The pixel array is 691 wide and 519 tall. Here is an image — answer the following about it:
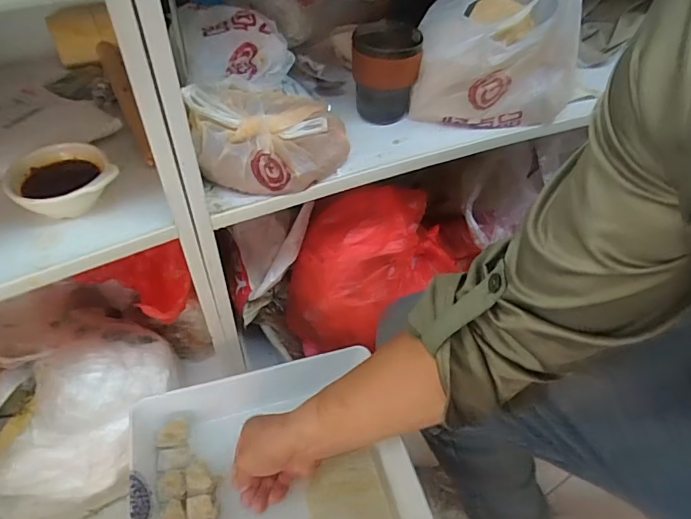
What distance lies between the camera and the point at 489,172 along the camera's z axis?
2.906 feet

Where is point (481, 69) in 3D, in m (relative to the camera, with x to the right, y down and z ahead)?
(0.159, -0.222, 0.573)

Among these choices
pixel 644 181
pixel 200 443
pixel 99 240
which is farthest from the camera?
pixel 200 443

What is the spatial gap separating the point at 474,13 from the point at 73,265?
0.544m

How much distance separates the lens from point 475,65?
57.0 centimetres

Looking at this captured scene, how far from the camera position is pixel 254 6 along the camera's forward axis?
25.26 inches

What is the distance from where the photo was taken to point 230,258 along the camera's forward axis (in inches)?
27.85

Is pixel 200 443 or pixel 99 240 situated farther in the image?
pixel 200 443

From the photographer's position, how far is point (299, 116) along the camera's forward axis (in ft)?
1.922

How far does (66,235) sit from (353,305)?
15.05 inches

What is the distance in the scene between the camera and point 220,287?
0.607 m

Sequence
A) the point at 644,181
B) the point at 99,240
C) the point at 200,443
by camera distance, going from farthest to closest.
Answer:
the point at 200,443 → the point at 99,240 → the point at 644,181

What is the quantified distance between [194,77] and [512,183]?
2.027 ft

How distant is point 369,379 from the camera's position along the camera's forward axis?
1.494ft

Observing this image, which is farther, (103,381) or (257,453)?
(103,381)

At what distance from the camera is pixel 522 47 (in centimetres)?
56.0

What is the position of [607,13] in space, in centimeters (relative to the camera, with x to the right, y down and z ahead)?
(41.6, -39.2, 78.4)

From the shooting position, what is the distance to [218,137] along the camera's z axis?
52.0cm

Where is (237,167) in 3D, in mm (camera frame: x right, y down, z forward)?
(-120, -102, 538)

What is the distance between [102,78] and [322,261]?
0.404 m

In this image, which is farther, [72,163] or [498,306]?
[72,163]

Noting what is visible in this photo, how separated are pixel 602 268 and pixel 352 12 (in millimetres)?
585

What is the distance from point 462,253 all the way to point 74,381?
0.709 m
